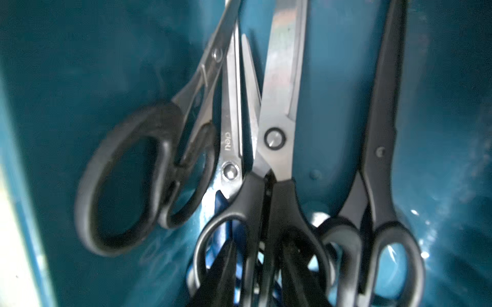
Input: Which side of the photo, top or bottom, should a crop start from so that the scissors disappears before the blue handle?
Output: Top
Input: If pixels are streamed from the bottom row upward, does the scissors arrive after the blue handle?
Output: Yes
